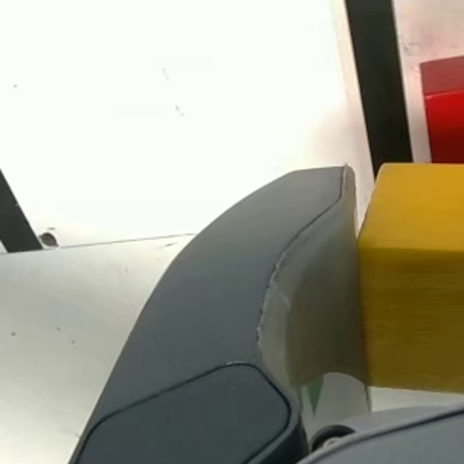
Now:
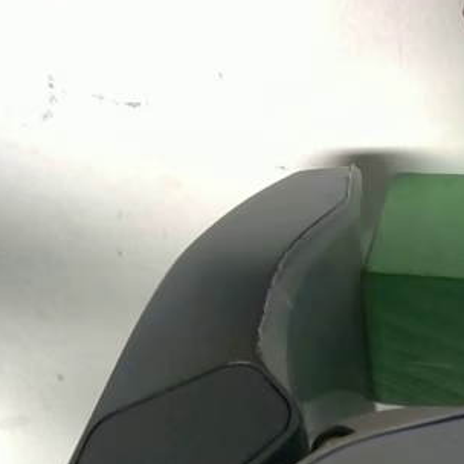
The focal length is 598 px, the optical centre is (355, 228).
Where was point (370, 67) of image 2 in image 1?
out of view
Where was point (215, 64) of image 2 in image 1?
hidden
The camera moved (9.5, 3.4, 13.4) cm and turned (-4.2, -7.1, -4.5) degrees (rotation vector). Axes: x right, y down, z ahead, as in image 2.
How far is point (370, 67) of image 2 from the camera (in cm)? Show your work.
Same point in image 1: out of view, so can't triangulate
Estimated depth ≈ 13.5 cm
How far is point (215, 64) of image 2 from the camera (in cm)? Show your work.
Same point in image 1: hidden, so can't triangulate
Estimated depth ≈ 14.3 cm
